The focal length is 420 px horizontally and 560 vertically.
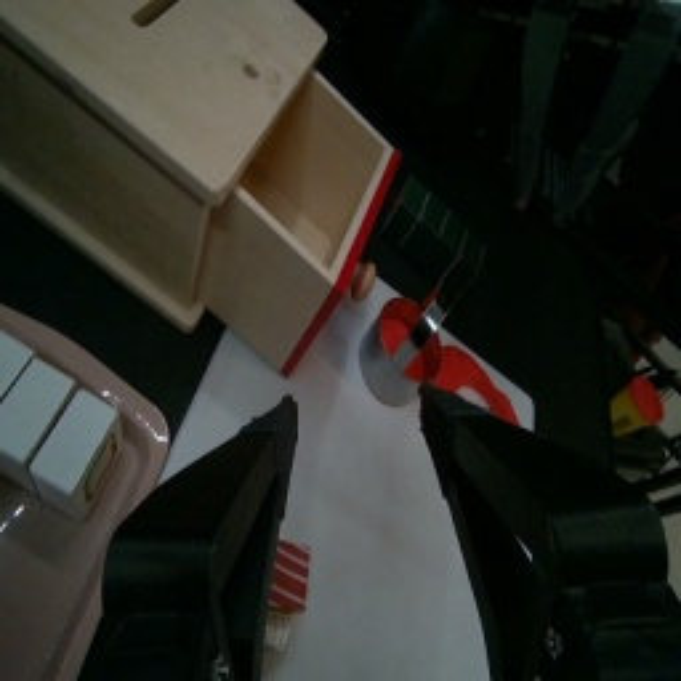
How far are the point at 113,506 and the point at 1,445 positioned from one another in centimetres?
6.0

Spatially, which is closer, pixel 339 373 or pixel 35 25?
pixel 35 25

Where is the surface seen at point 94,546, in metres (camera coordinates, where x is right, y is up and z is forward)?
(-0.131, -0.081, 0.218)

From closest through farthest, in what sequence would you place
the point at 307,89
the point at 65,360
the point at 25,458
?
1. the point at 25,458
2. the point at 65,360
3. the point at 307,89

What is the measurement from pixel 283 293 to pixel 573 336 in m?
0.381

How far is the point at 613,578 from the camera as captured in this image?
0.070 m

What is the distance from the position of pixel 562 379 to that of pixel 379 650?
30.2 cm

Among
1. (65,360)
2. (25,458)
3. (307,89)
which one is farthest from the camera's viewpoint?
(307,89)

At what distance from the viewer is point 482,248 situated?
41.2 cm

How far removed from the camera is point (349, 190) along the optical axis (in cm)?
32.5

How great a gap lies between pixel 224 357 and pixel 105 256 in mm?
91

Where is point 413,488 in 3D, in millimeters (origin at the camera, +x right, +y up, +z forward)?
(54, -82, 316)

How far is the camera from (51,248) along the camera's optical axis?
26.6 centimetres

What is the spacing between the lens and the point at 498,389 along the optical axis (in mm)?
380

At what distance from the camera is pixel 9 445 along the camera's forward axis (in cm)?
18.7

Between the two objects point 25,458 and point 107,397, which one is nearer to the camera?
point 25,458

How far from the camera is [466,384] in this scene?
369 mm

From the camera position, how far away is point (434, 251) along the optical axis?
395 mm

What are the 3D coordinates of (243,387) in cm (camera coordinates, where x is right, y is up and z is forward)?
(-6.7, -2.2, 28.6)

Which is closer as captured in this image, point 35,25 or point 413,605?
point 35,25

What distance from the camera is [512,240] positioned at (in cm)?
49.1

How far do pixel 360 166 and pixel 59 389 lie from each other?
0.219m

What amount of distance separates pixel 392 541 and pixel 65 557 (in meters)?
0.197
